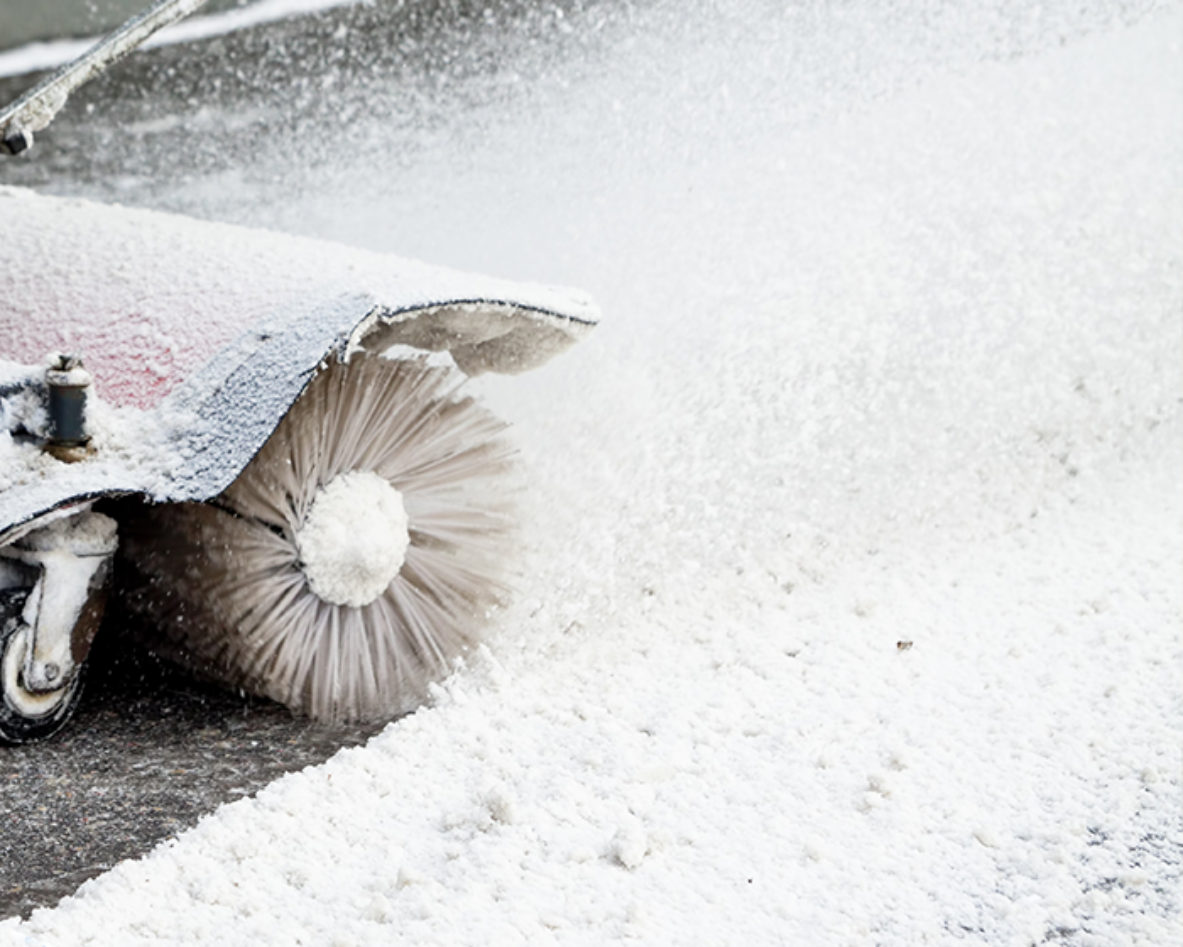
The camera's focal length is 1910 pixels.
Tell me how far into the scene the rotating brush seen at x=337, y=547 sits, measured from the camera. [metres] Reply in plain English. From the lens, the rotating brush seen at x=337, y=547 is about 2.99 m away.
